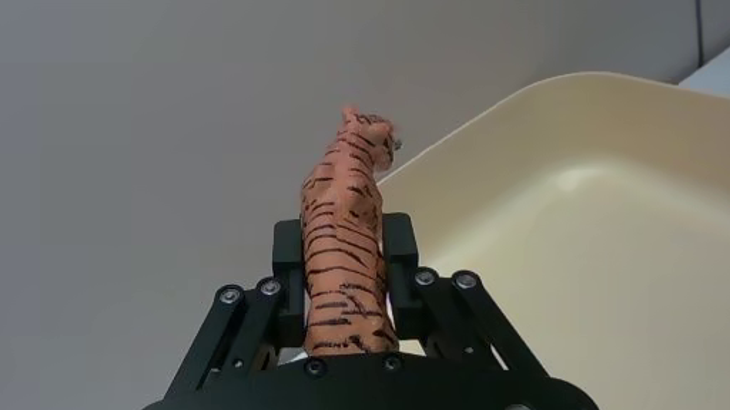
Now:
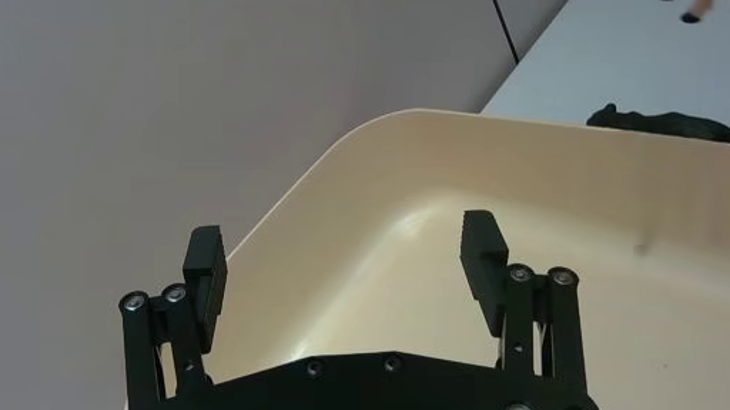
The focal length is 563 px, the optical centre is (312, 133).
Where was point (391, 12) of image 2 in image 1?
out of view
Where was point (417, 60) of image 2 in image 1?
[606, 37]
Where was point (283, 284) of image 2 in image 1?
[449, 195]
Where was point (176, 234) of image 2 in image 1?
hidden
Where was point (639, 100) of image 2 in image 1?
out of view
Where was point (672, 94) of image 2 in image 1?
out of view
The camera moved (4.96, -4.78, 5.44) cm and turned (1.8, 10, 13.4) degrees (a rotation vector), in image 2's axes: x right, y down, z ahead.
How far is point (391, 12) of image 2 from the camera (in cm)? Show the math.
In image 1: out of view, so can't triangulate
Depth ≈ 37.0 cm
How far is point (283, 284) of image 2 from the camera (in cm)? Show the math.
In image 1: (449, 195)
Lens distortion: small
With the camera's turn undone = (449, 195) rotated by (-1.8, -10, -13.4) degrees = (362, 189)
Disparity in y = 189 − 284 = -95 px
Pixels from centre = 189 − 133 = 56 px
Depth = (focal length × move down − pixels from centre × move ahead) ÷ disparity = (563 × (-4.78) − 56 × 5.44) ÷ (-95) = (-2691.14 − 304.64) ÷ (-95) = -2995.78 ÷ (-95) = 31.5 cm
